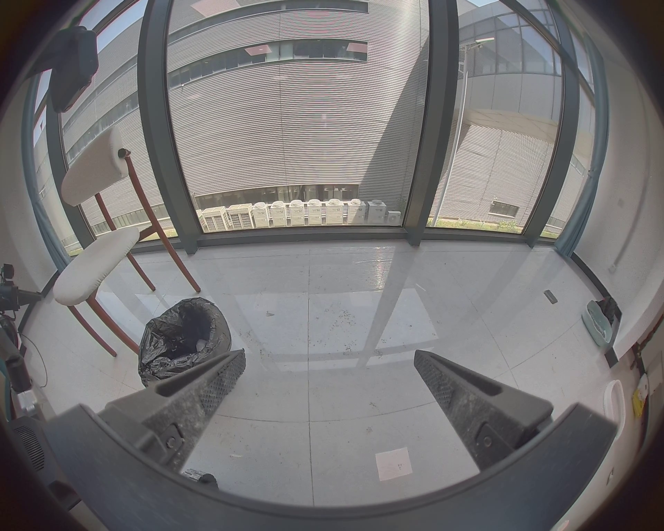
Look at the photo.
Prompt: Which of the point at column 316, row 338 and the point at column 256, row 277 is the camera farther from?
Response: the point at column 256, row 277

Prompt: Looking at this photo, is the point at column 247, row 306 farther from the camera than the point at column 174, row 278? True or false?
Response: false

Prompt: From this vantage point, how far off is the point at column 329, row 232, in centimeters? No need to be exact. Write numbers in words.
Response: one hundred centimetres

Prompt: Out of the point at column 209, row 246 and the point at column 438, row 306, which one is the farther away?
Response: the point at column 209, row 246

